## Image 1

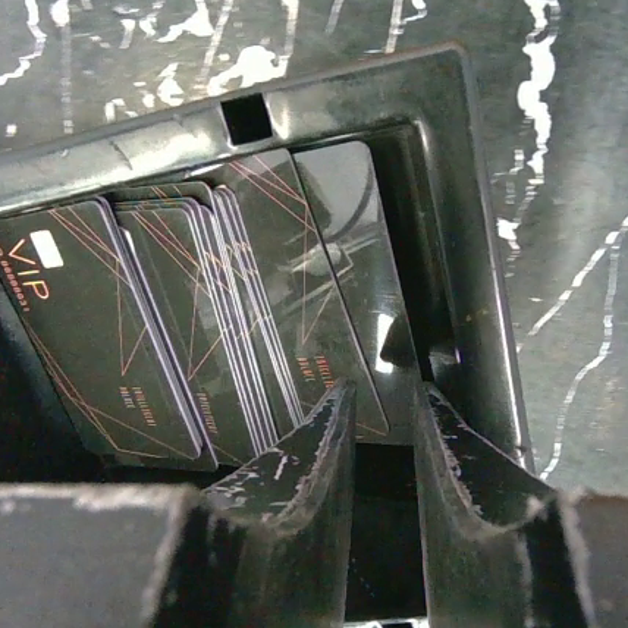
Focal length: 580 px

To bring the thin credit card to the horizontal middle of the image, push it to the right.
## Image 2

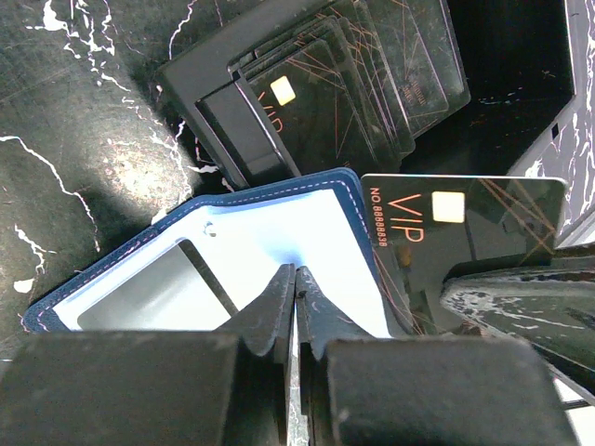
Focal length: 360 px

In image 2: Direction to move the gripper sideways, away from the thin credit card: left.
